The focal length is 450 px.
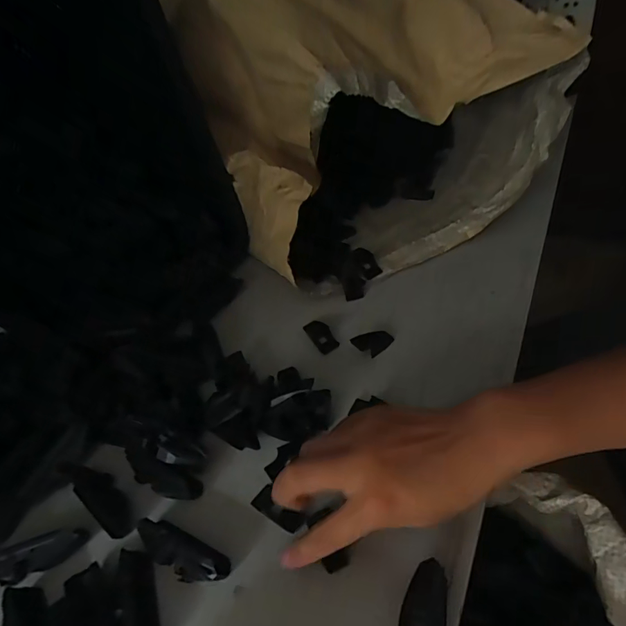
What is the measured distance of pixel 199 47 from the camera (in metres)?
0.49

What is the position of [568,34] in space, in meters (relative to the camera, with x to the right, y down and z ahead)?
(0.234, -0.252, 0.404)

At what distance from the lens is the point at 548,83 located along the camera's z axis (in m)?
0.43

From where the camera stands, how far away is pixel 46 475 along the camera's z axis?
364 mm

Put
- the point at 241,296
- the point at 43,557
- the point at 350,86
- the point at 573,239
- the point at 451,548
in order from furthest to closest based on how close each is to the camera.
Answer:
the point at 573,239 → the point at 241,296 → the point at 350,86 → the point at 43,557 → the point at 451,548

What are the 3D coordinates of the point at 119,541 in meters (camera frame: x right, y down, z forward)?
(-0.134, 0.162, 0.328)

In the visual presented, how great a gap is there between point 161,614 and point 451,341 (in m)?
0.30

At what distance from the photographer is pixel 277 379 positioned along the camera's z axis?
15.86 inches

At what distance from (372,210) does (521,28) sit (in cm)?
23.6

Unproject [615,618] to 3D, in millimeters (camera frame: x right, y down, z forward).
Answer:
(207, 209, 274)

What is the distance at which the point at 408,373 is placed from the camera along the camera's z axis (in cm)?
38.3

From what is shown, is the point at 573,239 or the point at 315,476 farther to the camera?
the point at 573,239

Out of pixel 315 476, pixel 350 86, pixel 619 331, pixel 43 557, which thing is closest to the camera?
pixel 315 476

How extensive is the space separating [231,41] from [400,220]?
24.3 centimetres

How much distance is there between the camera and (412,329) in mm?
418

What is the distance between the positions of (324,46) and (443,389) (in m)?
0.31

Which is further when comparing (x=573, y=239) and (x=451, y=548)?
(x=573, y=239)

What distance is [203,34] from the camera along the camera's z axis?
0.48 metres

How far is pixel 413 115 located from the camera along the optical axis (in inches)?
17.85

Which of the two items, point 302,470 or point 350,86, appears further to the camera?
point 350,86

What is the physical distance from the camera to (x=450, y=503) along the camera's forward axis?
244 millimetres

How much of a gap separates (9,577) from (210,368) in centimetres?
19.7

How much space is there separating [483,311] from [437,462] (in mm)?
216
